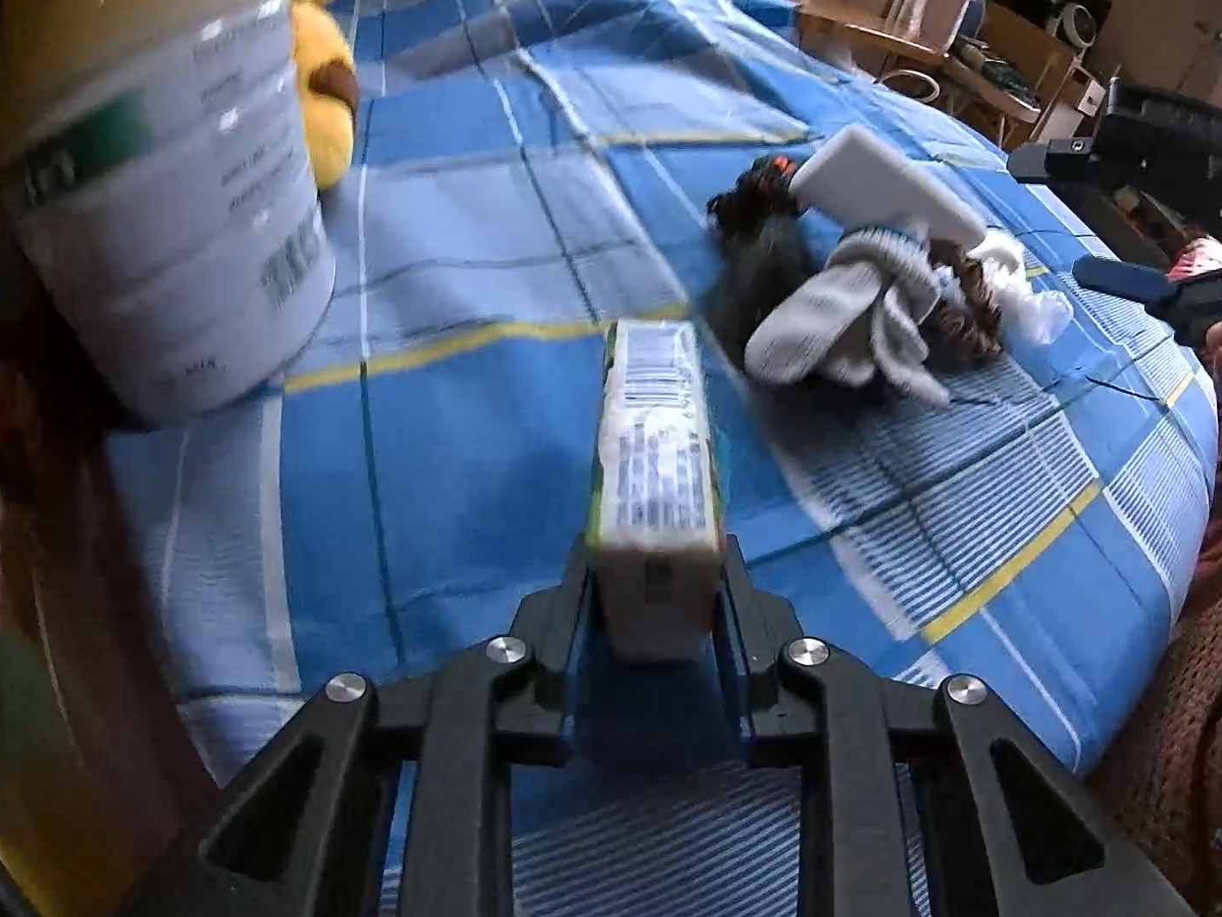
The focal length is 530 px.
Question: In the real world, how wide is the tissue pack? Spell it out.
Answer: Twenty-three millimetres

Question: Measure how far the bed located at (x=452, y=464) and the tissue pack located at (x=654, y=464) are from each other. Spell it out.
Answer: Eighty-five millimetres

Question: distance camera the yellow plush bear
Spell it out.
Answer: One hundred eighty-five millimetres

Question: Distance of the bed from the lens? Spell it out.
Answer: One hundred fifty-five millimetres

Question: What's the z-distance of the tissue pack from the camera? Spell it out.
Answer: Ninety-seven millimetres

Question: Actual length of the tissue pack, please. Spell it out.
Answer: Eighty-one millimetres

